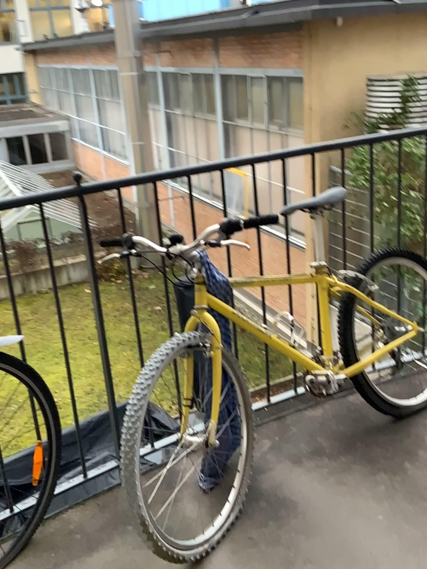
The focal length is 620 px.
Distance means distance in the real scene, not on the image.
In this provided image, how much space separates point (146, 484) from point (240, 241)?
2.71ft

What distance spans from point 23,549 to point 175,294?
88cm

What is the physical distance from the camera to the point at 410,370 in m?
2.60

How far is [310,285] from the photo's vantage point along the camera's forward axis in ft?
7.25

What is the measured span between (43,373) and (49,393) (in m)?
0.07

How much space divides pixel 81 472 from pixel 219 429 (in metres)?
0.47

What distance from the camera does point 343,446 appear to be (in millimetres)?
2213

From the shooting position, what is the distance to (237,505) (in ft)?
6.44

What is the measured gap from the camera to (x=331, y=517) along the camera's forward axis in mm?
1909

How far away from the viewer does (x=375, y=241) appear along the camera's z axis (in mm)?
2423

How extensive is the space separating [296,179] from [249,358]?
2.20 feet

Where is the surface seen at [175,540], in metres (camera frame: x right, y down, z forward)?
(-0.11, 0.72, 1.79)

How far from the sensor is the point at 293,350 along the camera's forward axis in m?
2.12

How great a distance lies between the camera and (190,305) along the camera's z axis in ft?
6.51

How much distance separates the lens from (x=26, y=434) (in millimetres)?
1808

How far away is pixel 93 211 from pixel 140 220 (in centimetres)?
16

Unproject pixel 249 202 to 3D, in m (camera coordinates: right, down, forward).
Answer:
(0.13, -0.30, 2.26)

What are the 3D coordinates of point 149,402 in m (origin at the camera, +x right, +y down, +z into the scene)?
(-0.24, 0.44, 2.33)
